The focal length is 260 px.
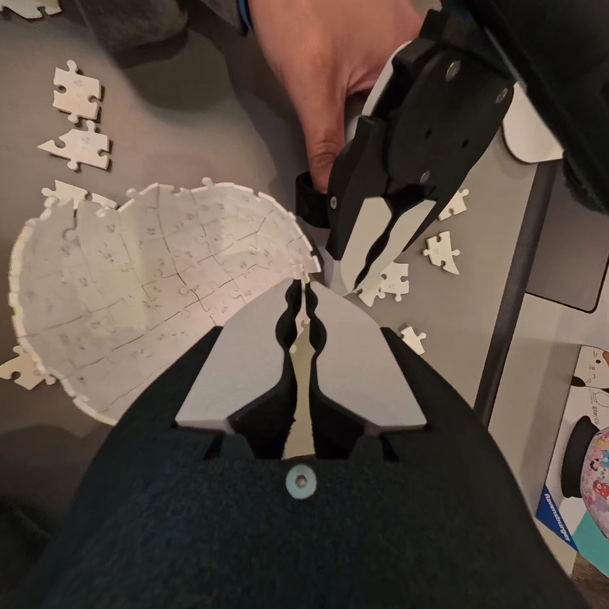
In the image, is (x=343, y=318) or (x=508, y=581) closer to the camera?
(x=508, y=581)

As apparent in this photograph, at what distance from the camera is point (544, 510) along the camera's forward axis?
0.872 ft

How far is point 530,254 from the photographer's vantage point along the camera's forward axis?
0.254 m

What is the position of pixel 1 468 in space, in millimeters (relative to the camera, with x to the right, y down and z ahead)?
(-215, 116, 181)

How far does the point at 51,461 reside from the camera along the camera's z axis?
0.187 metres

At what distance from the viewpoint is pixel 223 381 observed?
0.240 ft

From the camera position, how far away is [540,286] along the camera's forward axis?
10.17 inches

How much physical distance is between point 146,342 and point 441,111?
0.193 meters

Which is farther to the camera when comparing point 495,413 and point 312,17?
point 495,413

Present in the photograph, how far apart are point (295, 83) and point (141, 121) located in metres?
0.133

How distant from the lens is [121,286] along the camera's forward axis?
15.0 cm

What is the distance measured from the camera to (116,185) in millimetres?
187

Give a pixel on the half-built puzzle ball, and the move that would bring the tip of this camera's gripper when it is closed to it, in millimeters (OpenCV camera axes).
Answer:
(132, 280), offset (-104, -4, 12)

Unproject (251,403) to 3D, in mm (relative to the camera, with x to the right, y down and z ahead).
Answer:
(-14, 26, 67)

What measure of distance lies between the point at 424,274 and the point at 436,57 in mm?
169

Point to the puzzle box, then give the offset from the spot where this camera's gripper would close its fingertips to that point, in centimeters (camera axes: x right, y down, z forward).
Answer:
[586, 461], offset (27.1, 16.1, 10.2)

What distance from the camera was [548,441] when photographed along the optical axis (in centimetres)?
27.0

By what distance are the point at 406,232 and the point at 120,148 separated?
0.212 m

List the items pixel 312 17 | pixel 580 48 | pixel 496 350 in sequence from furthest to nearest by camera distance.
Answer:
pixel 496 350
pixel 312 17
pixel 580 48
